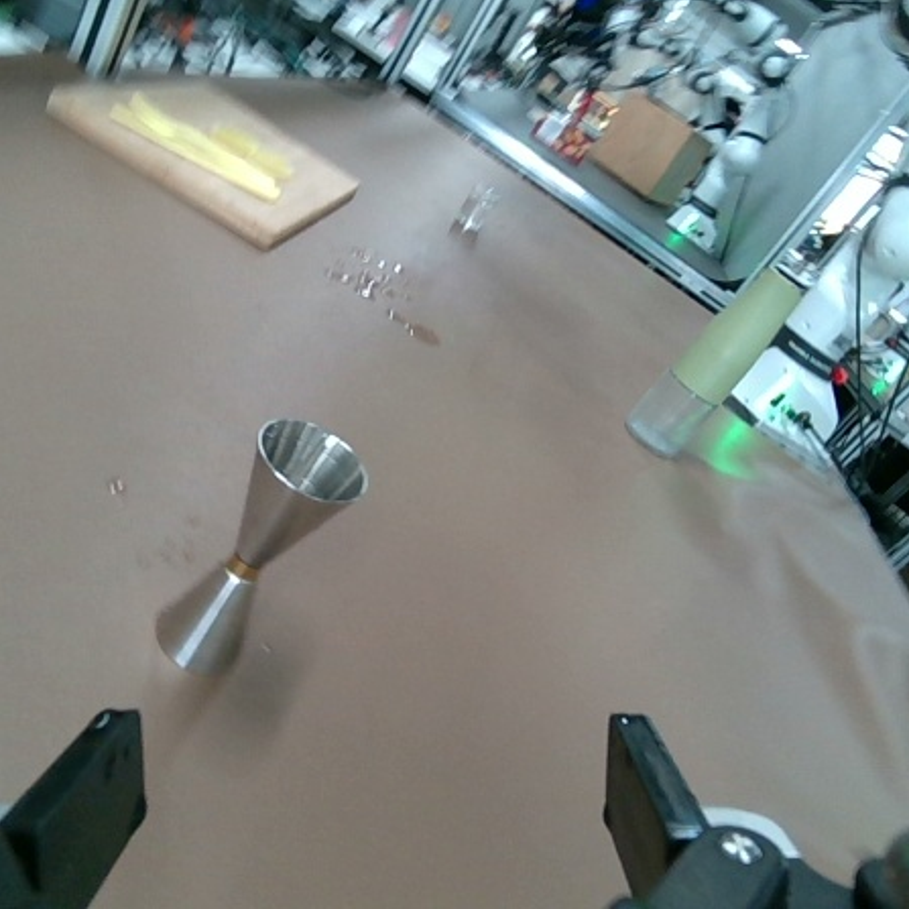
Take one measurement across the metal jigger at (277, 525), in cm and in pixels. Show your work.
True size ≈ 12.6 cm
Opposite edges: (198, 671), (328, 432)
Apparent size = √((328 - 198)² + (671 - 432)²) = 272 px
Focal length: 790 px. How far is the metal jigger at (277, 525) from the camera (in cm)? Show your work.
Distance = focal length × true size / apparent size = 790 × 12.6 / 272 = 36.6 cm
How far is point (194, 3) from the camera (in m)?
1.246
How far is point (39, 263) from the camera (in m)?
0.527
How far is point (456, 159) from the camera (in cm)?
167.9
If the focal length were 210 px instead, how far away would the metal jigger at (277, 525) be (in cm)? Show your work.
Distance = focal length × true size / apparent size = 210 × 12.6 / 272 = 9.7 cm
